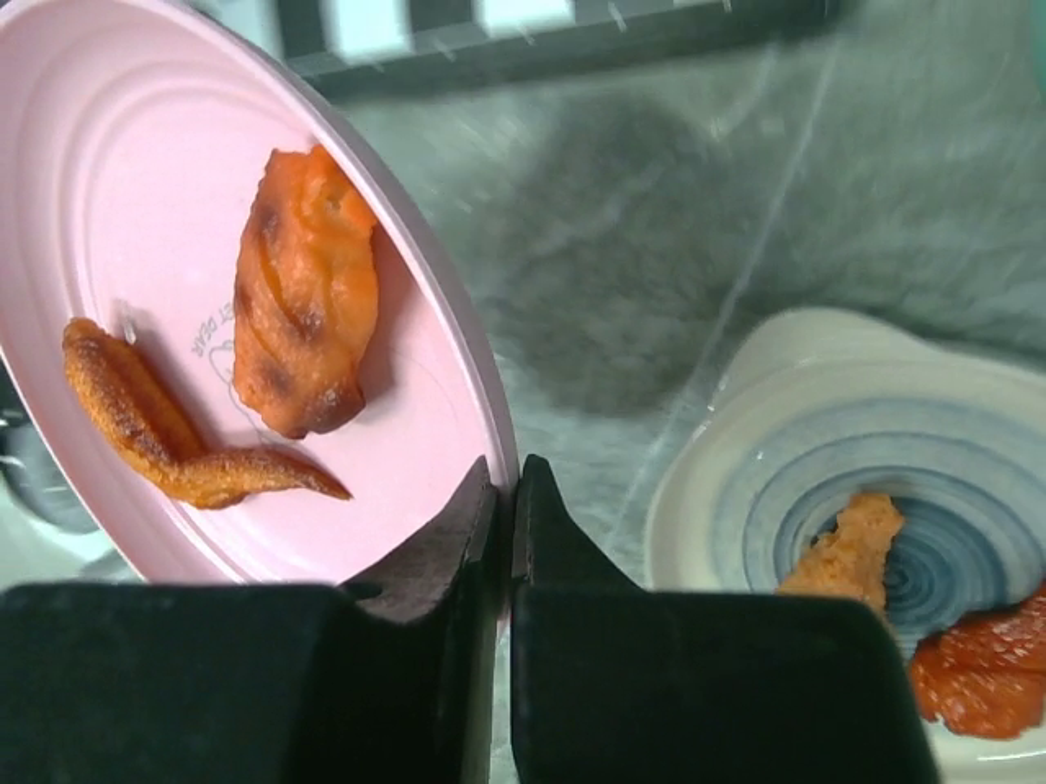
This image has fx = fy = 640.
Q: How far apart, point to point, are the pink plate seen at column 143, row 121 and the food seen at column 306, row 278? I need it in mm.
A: 62mm
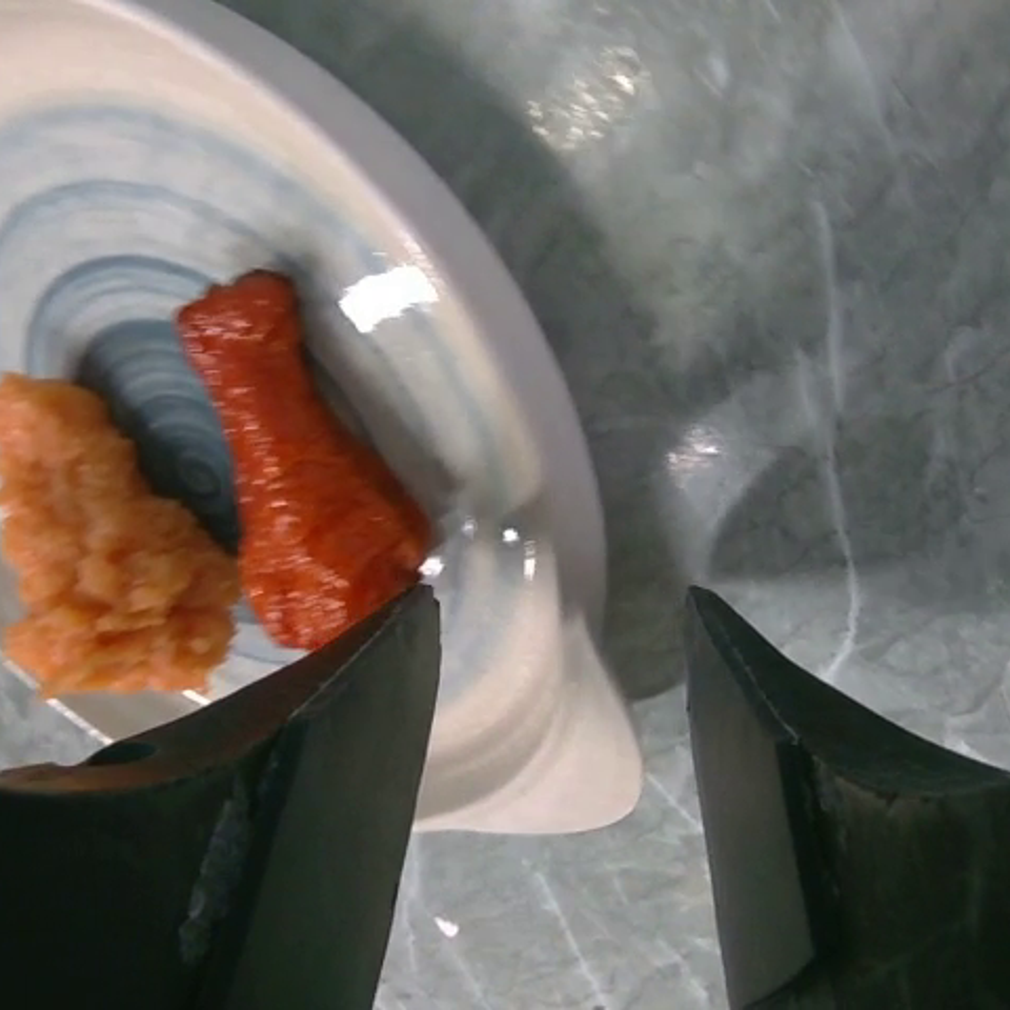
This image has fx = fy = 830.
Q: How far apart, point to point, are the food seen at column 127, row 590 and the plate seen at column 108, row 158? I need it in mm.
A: 80mm
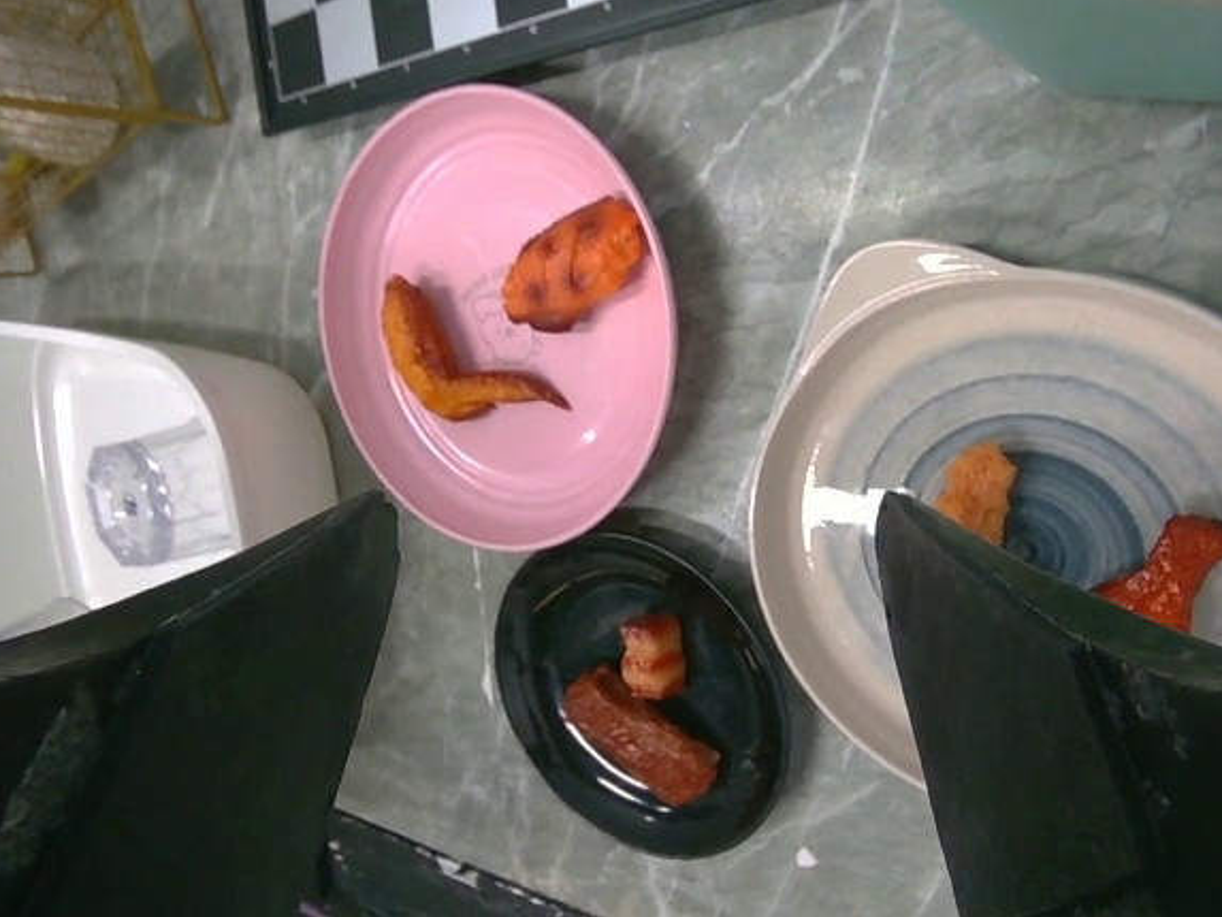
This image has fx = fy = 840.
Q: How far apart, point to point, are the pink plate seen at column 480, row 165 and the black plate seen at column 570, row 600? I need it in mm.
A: 198mm
